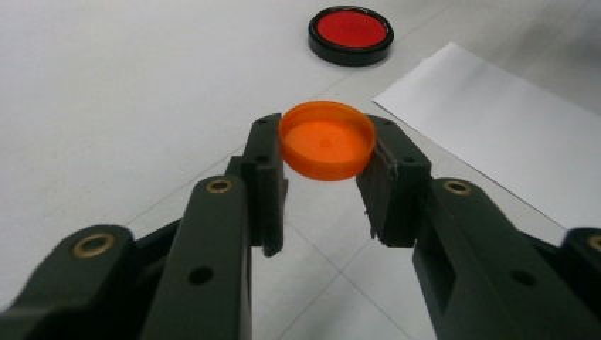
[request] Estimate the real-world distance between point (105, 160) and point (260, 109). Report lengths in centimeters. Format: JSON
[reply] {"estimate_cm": 9.8}
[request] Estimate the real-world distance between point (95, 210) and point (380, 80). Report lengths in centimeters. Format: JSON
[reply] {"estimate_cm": 20.2}
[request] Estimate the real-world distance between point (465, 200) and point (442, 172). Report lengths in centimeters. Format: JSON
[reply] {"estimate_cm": 12.2}
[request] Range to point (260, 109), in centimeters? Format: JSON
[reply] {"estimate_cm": 20.8}
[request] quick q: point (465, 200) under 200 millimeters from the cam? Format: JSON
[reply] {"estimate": true}
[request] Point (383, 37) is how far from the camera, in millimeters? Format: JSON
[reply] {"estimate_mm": 242}
